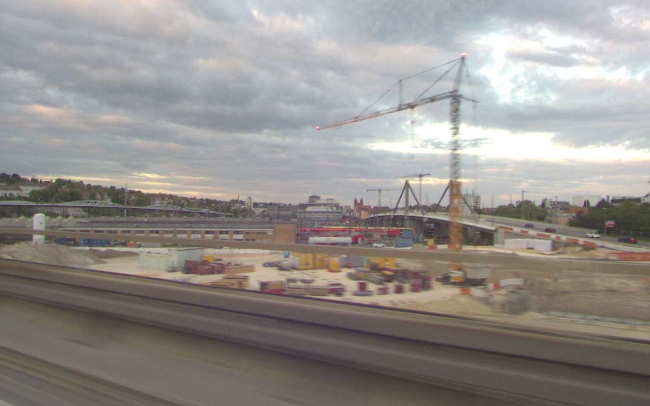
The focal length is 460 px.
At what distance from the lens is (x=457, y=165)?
74.8 metres

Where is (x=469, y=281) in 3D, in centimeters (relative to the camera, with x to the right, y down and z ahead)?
(2215, 1152, 7103)

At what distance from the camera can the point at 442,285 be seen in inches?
2557

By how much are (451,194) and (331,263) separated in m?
23.0

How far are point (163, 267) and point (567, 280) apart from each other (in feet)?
220

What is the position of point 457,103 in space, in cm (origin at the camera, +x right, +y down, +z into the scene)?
(2136, -1558, 7479)

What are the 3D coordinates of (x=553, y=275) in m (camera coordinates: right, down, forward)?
(38.00, 11.61, 77.57)

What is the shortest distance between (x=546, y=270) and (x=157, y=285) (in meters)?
63.9

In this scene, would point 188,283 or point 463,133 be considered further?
point 463,133

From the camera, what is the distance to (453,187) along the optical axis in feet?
246

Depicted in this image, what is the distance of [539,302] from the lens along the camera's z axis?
74.7 meters

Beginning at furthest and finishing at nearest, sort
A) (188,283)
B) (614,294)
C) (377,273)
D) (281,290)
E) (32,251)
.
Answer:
1. (32,251)
2. (614,294)
3. (377,273)
4. (188,283)
5. (281,290)

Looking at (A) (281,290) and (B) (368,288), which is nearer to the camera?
(A) (281,290)

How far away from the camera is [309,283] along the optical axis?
184 ft

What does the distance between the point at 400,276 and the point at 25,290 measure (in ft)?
181

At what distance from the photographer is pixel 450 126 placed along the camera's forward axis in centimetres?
7539

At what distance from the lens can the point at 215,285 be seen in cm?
5065

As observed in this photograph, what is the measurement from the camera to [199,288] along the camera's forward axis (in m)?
52.2

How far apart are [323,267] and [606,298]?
43.1 meters

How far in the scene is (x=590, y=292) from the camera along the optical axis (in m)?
73.3

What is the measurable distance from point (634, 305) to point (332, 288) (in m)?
48.4

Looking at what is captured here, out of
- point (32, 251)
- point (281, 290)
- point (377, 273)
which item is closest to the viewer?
point (281, 290)
